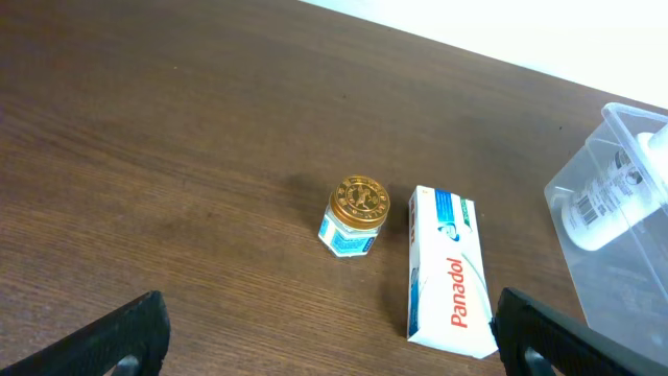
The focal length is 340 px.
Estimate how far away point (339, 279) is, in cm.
24.1
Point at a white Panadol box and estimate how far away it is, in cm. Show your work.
Location: (449, 301)
Edge pixels: (410, 272), (482, 272)
Apparent size = 482 − 410 = 72 px
True size ≈ 5.0 cm
Depth = focal length × true size / apparent size = 340 × 5.0 / 72 = 23.6 cm
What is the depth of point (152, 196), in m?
0.253
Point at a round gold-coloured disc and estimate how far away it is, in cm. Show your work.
Location: (360, 198)
Edge pixels: (335, 190), (386, 215)
Apparent size = √((386 − 335)² + (215 − 190)²) = 57 px
True size ≈ 3.8 cm
Depth = focal length × true size / apparent size = 340 × 3.8 / 57 = 22.7 cm
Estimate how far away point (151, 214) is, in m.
0.244
